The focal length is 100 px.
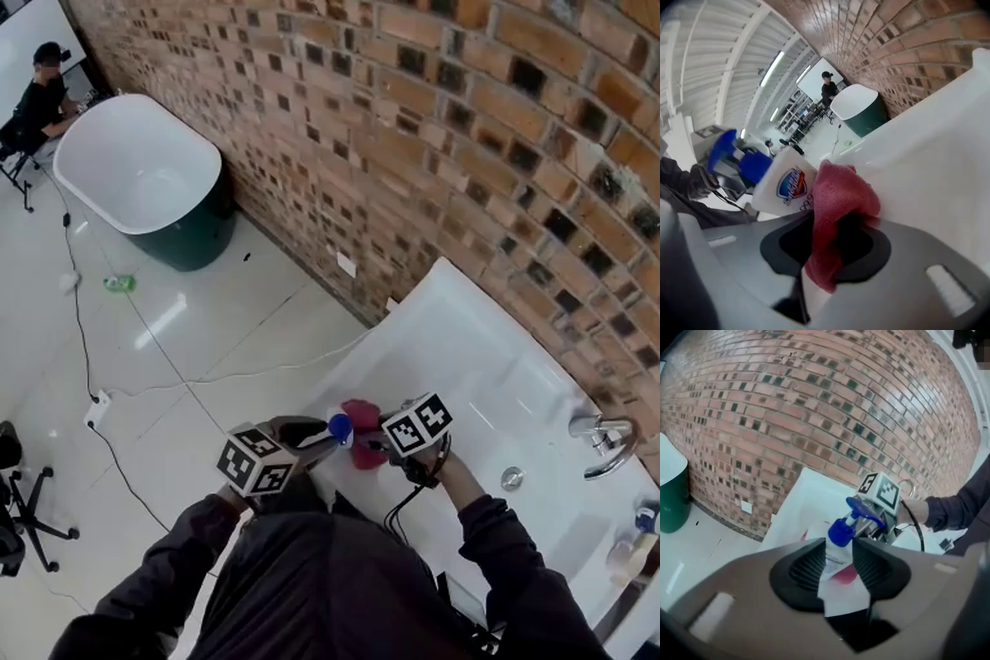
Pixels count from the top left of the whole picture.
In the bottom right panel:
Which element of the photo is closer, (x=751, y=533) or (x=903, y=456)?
(x=903, y=456)

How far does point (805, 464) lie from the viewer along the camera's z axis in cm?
48.8

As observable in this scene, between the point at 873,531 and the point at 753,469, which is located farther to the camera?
the point at 753,469

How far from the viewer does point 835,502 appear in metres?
0.455

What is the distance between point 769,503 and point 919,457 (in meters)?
1.053

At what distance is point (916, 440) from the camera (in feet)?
1.301

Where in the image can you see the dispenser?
(837,554)

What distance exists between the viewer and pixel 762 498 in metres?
0.587

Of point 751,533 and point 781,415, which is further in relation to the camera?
point 751,533

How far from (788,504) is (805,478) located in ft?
0.683

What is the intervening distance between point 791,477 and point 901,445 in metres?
0.655

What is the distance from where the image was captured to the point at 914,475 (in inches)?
20.39

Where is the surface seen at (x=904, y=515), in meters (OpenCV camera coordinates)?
(0.196, 0.052, 0.193)

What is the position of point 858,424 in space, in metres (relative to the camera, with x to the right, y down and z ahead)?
(0.156, -0.342, 0.387)

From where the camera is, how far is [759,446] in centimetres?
43.2

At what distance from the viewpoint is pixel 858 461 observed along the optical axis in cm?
48.3

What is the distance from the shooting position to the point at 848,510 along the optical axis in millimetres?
455

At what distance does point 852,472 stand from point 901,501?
0.352 meters
